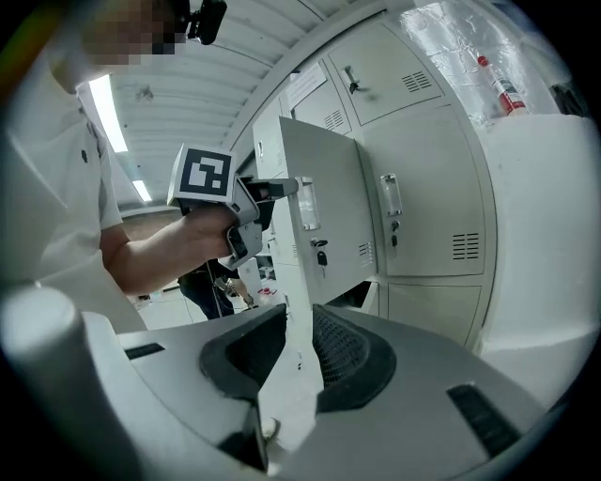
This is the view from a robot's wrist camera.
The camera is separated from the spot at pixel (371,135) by 0.328 meters.
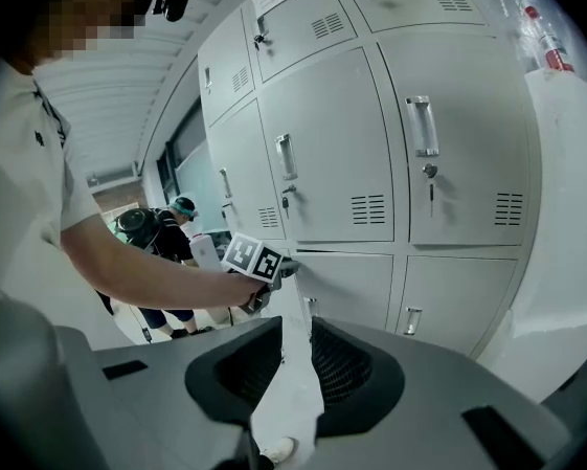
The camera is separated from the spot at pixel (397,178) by 0.253 meters.
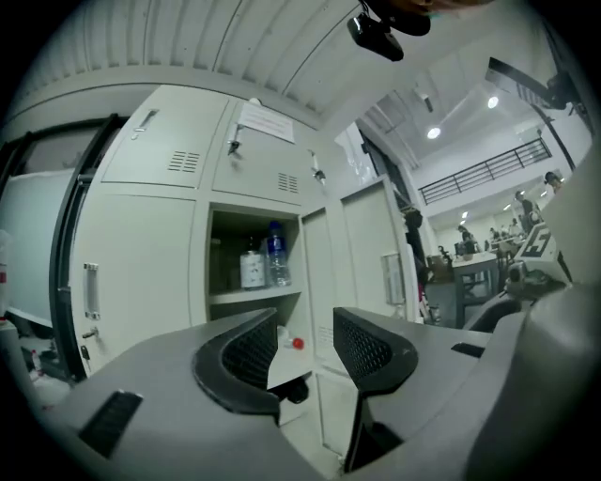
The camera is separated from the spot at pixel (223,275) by 0.452 meters.
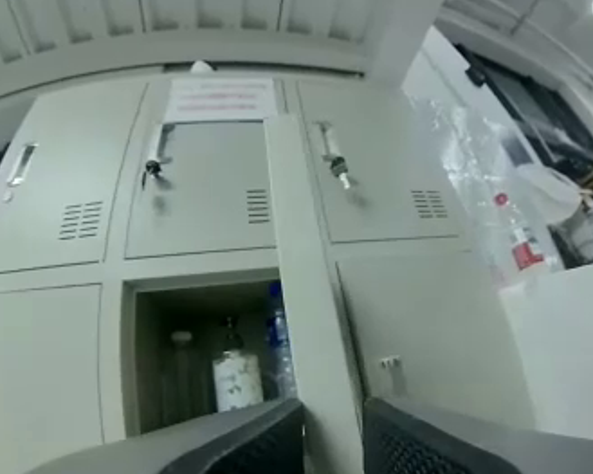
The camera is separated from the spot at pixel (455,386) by 0.304 meters.
